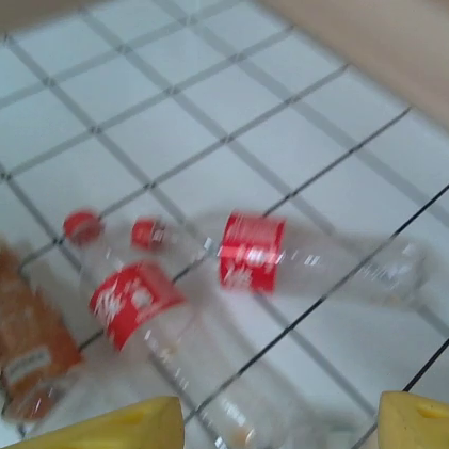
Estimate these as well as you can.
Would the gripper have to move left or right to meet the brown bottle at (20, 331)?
left
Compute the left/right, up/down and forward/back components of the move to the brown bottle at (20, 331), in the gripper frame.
left: 0.168 m, down: 0.093 m and forward: 0.158 m
